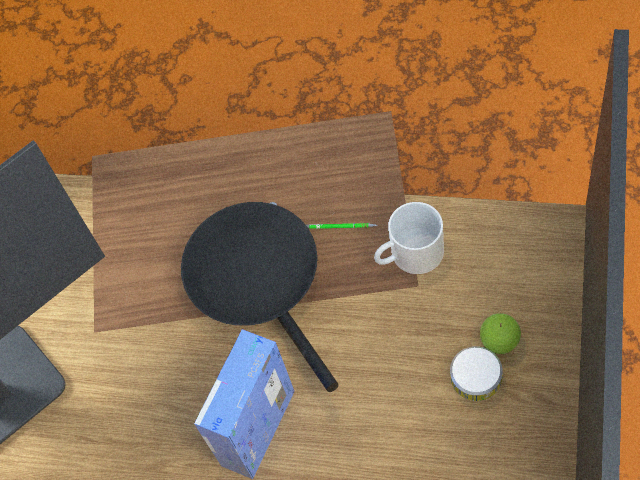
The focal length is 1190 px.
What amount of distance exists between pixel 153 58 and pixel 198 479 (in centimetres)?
159.2

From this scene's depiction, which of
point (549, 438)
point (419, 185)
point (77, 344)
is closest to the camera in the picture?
point (549, 438)

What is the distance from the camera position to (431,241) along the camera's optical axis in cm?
208.9

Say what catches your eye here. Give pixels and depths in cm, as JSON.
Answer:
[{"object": "box", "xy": [246, 404], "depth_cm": 177.1}, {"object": "mug", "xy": [414, 234], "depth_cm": 209.9}]

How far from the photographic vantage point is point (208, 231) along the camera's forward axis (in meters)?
2.122

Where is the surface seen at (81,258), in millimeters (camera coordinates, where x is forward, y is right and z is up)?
(1957, -391, -30)

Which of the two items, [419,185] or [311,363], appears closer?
[311,363]

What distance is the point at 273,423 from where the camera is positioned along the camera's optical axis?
1937 mm

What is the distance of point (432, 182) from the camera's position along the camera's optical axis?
116.61 inches

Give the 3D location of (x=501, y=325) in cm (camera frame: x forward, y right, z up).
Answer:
(193.5, 29.4, -13.9)

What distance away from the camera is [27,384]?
2046 mm

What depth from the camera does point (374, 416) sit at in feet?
6.421

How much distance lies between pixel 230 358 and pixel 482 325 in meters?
0.435

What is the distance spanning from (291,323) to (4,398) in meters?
0.507

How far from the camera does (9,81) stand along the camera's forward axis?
10.705 ft

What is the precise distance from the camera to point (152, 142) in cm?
311.5

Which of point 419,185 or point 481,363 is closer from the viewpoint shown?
point 481,363

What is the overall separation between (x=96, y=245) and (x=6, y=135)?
4.386 feet
